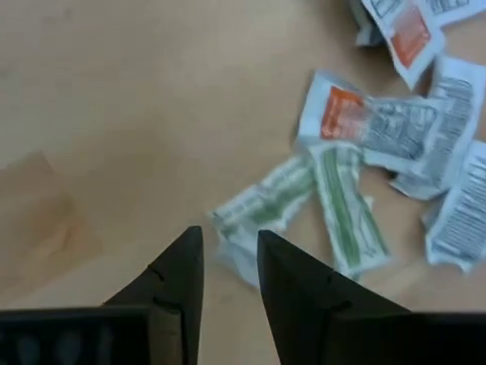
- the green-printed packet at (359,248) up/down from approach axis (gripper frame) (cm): down by 2
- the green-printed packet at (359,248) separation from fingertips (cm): 7
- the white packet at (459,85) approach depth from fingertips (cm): 5
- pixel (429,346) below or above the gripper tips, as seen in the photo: below
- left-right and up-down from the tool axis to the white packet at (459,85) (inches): right by 4, up by 2
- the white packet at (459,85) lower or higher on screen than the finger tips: higher
